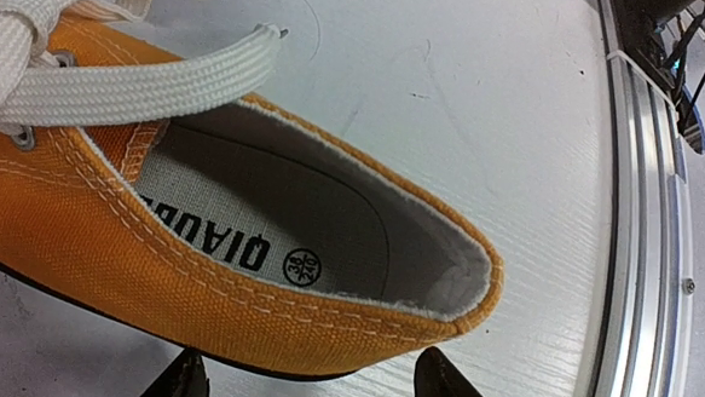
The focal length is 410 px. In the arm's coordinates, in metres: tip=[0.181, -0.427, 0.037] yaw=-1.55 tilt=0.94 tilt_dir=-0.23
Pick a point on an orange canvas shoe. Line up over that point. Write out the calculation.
Orange canvas shoe: pixel (115, 172)
Where the gripper would land: (317, 364)
Offset right in the image ≈ -0.049 m
Offset up in the image ≈ 0.034 m
Image right, in the arm's axes = (cos(yaw), sin(yaw)) = (cos(-1.55), sin(-1.55)) = (0.021, -1.000)
Image up, in the arm's axes = (-sin(yaw), cos(yaw)) = (1.000, 0.021)
Move = offset right × image right + offset up × image up = -0.049 × (0.021, -1.000) + 0.034 × (1.000, 0.021) = (0.033, 0.050) m
New position = tip + move = (0.181, -0.427) + (0.033, 0.050) = (0.214, -0.377) m
Length of the move = √(0.033² + 0.050²) = 0.060 m
Lined up already (within 0.02 m)? 0.060 ≥ 0.02, so no
